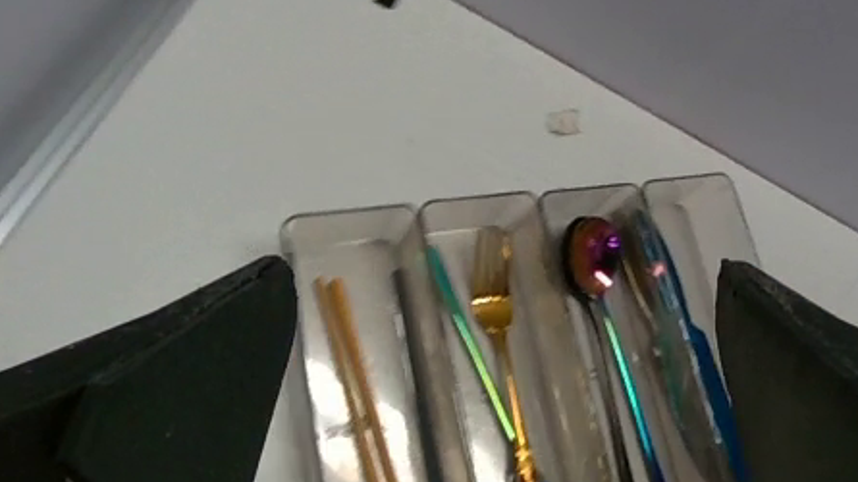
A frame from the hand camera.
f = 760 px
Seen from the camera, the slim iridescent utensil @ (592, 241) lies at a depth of 517 millimeters.
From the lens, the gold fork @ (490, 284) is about 504 millimeters away.
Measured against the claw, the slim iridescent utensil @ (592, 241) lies right.
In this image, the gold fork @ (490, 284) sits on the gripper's left.
